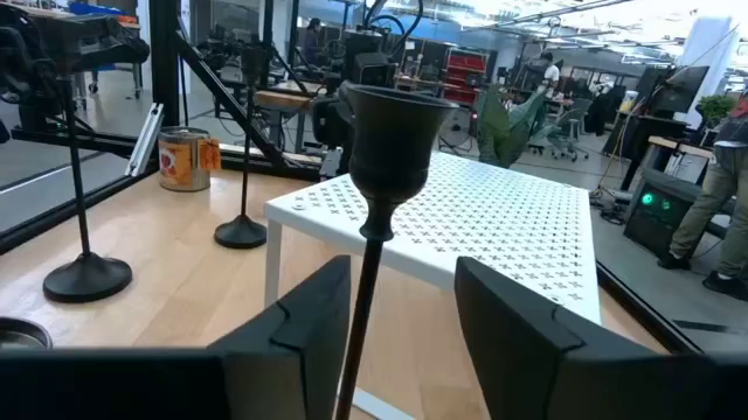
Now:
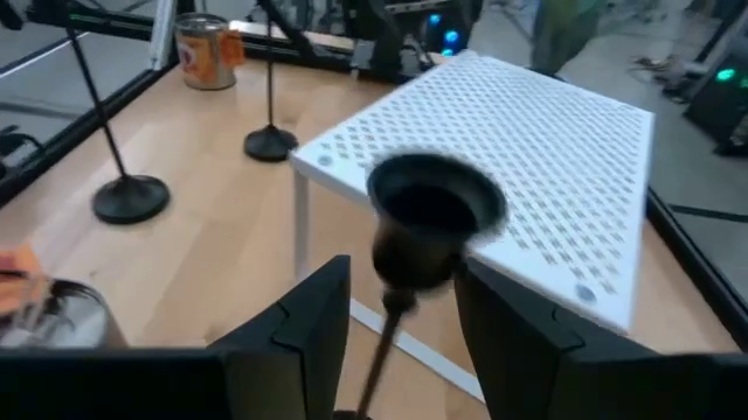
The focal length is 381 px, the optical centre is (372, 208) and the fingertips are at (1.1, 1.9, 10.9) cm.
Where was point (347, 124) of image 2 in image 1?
[320, 186]
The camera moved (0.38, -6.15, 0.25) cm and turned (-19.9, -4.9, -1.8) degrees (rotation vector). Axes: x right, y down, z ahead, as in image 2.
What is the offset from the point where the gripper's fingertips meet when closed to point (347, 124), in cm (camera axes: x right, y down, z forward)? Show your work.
Match in image 1: (320, 186)
Lens distortion: small
Without the rotation = (320, 186) rotated by (19.9, 4.9, 1.8) degrees = (353, 44)
Disparity in y = 44 − 124 = -80 px
Pixels from centre = 44 − 208 = -164 px
Depth = (focal length × move down − pixels from centre × move ahead) / disparity = (381 × (-6.15) − (-164) × 0.25) / (-80) = (-2343.15 − (-41)) / (-80) = -2302.15 / (-80) = 28.8 cm
Right of the camera = (x − centre x) × depth / focal length = (347 − 372) × 28.8 / 381 = -1.9 cm
Down from the camera = (y − centre y) × depth / focal length = (124 − 208) × 28.8 / 381 = -6.3 cm
Offset = (right, down, depth) − fingertips = (-1.9, -6.3, 28.8) − (1.1, 1.9, 10.9) = (-3.0, -8.2, 17.9) cm
Between the fingers? no
